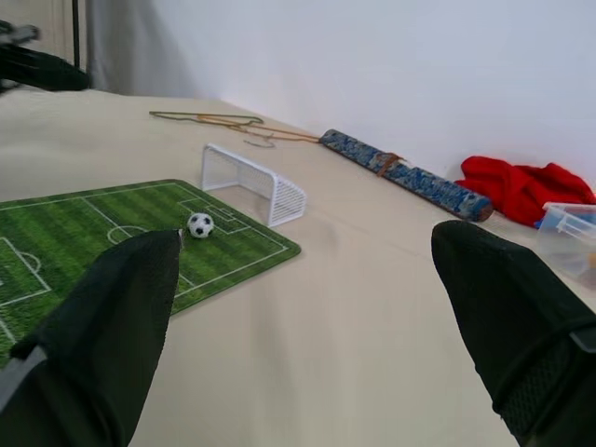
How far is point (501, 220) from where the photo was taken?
0.576 metres

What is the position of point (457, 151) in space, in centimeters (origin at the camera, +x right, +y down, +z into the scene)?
(32.5, -14.2, 71.7)

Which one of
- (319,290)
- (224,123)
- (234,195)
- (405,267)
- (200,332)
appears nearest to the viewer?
(200,332)

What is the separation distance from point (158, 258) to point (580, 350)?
0.266 feet

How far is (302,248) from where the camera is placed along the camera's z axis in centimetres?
34.8

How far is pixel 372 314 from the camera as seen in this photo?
27.4 centimetres

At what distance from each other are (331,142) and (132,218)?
526 mm

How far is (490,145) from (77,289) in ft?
2.483

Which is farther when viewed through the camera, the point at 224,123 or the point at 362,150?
the point at 224,123

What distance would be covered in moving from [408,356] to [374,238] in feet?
0.586

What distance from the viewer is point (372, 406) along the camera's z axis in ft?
0.646

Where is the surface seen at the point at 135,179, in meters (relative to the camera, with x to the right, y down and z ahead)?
(-0.178, -0.050, 0.413)

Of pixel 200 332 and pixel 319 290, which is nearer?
pixel 200 332

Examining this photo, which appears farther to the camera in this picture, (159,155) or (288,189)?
(159,155)

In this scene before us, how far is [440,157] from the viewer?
2.425 ft

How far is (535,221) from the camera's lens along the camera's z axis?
1.857ft

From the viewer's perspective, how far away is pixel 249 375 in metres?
0.199

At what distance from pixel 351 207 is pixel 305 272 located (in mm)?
194

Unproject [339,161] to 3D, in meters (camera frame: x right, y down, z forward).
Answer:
(0.089, -0.119, 0.702)

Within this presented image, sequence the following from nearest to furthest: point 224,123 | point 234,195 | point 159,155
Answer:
1. point 234,195
2. point 159,155
3. point 224,123

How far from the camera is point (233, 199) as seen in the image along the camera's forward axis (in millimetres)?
418

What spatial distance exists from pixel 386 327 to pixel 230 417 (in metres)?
0.133

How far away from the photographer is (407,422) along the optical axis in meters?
0.192
